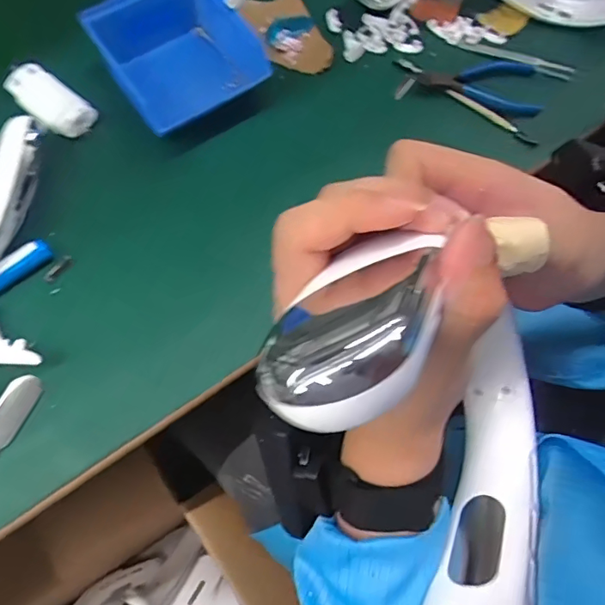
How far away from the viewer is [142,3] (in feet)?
1.401

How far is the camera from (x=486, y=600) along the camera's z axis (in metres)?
0.231

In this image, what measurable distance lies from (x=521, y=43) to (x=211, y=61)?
11.27 inches

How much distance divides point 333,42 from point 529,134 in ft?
0.647

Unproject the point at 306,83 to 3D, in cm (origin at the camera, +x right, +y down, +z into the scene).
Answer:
(0.4, -20.0, 46.2)

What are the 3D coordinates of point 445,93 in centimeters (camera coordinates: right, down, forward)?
(12.9, -18.8, 45.4)

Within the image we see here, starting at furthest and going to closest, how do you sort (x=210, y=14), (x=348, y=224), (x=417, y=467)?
(x=210, y=14) → (x=417, y=467) → (x=348, y=224)

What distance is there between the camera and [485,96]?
452mm

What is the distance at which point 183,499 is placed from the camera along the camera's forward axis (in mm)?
601

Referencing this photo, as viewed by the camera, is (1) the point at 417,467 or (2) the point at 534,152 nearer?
(1) the point at 417,467

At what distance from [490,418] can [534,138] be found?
285mm

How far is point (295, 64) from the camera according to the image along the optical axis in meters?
0.462

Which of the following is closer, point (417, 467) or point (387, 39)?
point (417, 467)

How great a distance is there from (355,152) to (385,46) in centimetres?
9.5

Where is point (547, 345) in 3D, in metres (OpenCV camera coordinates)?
(0.180, 0.032, 0.372)

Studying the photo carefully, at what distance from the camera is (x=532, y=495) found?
0.284 metres

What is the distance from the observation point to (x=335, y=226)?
0.183 metres

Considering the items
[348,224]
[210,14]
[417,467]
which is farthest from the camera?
[210,14]

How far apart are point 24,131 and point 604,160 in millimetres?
415

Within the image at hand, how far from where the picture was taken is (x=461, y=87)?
45.3 cm

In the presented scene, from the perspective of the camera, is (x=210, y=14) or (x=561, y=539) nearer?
(x=561, y=539)

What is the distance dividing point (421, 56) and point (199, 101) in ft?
0.674

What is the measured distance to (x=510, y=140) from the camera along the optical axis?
1.509ft
